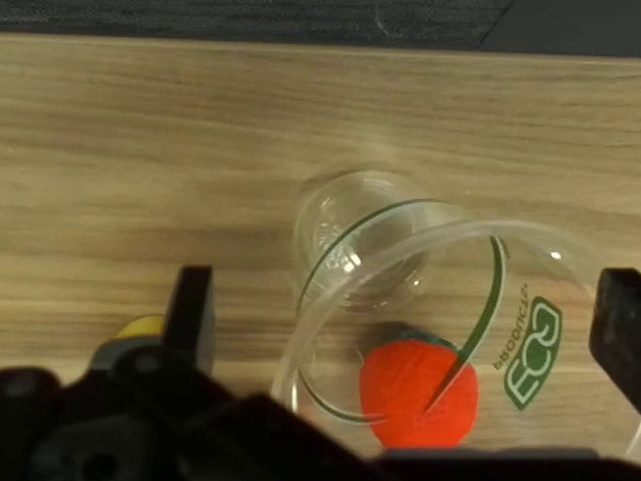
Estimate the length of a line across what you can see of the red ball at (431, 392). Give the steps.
True size ~ 4.2 cm
Edges: (360, 394), (477, 391)
Apparent size = sqrt((477 - 360)**2 + (394 - 391)**2) = 117 px
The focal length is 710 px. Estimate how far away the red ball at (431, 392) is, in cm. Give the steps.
Depth = focal length * true size / apparent size = 710 * 4.2 / 117 = 25.5 cm
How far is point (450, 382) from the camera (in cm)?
25.4
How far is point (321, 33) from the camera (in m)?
1.366
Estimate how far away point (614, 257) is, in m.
0.286
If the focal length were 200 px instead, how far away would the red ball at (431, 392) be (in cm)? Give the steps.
Depth = focal length * true size / apparent size = 200 * 4.2 / 117 = 7.2 cm
